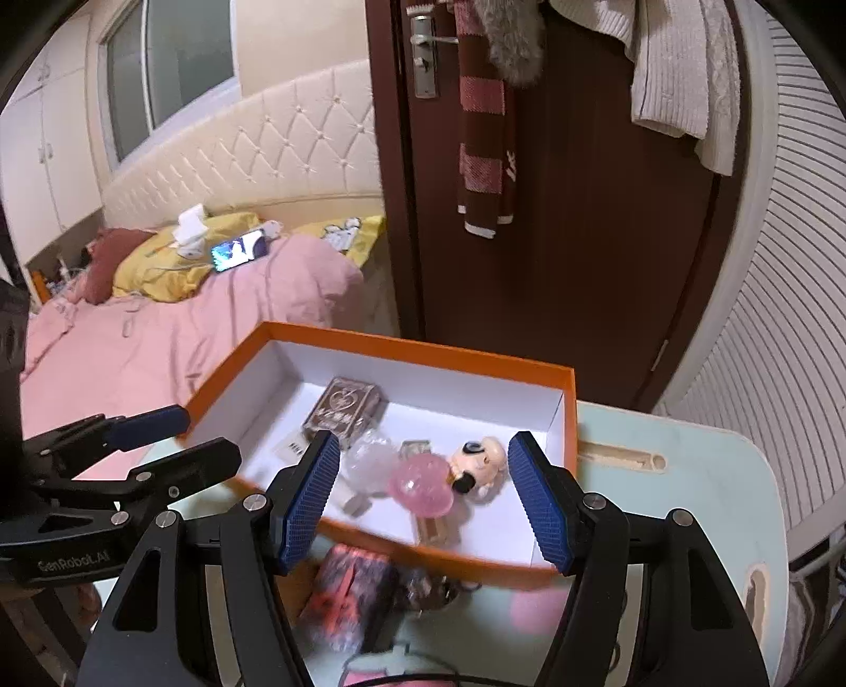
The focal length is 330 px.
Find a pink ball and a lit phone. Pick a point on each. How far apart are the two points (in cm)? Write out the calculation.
Pink ball: pixel (421, 484), depth ≈ 16.7 cm
Lit phone: pixel (238, 251), depth ≈ 70.5 cm
Offset in the image plane ≈ 57.2 cm
Depth offset = 70.5 − 16.7 = 53.8 cm
Distance = √(offset in the image plane² + depth offset²) = √(57.2² + 53.8²) = 78.5 cm
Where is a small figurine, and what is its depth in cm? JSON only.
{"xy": [479, 465], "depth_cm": 17.6}
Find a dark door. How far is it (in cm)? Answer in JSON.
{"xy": [555, 212], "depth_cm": 57.5}
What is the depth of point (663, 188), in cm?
44.2
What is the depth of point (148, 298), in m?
0.68
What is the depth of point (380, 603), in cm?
12.4
